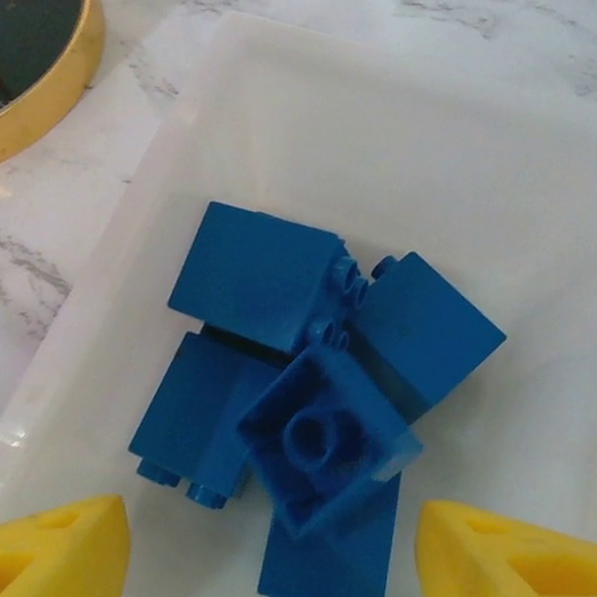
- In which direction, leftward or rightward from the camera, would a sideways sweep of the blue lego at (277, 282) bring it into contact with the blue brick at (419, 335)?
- Rightward.
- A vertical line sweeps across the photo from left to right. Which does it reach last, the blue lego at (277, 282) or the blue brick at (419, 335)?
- The blue brick.
